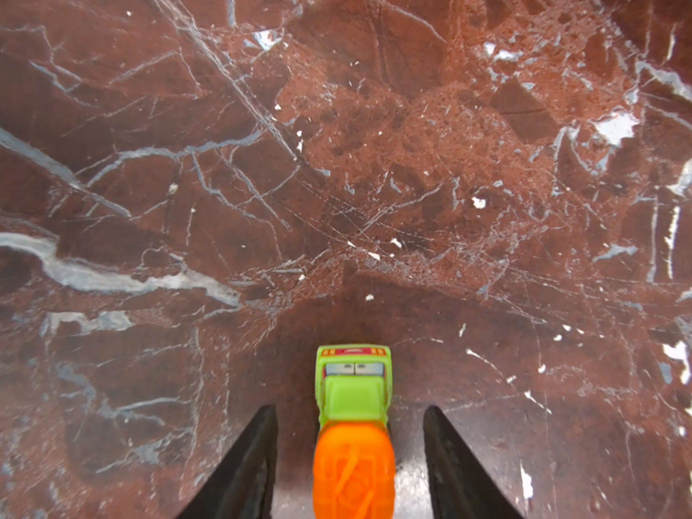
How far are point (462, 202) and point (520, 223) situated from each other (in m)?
0.03

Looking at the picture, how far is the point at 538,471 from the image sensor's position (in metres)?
0.12

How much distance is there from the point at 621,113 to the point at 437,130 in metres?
0.09

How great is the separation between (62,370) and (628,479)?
24.1cm

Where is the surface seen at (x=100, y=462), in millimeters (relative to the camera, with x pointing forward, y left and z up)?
(120, 98, -77)

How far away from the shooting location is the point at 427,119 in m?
0.14

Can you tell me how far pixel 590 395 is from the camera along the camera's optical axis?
0.12m

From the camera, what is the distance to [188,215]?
0.13m

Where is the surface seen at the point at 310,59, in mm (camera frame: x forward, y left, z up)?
(139, 17, 89)

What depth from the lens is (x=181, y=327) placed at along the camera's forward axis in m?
0.13

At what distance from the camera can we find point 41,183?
0.434ft

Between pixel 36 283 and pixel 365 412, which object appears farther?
pixel 36 283

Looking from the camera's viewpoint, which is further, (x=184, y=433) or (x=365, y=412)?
(x=184, y=433)

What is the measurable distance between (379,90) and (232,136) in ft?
0.23

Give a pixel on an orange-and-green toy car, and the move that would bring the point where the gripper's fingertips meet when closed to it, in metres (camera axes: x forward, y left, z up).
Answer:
(354, 454), offset (-0.006, -0.001, -0.004)

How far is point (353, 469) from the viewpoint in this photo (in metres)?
0.09

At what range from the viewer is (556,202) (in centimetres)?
13.3
